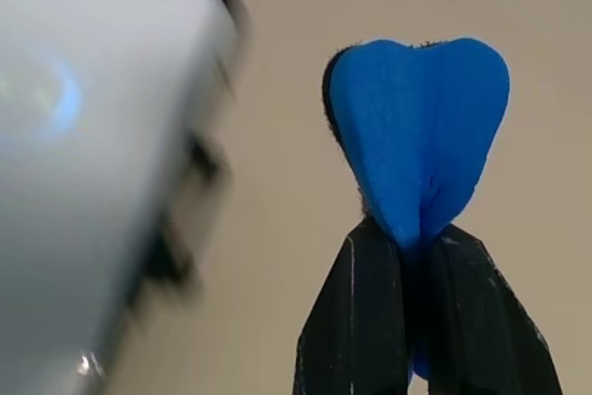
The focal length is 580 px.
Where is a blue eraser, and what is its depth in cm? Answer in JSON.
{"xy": [417, 109], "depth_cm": 11.0}
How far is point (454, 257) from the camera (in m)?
0.104
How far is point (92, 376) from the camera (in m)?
0.202
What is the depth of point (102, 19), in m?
0.178
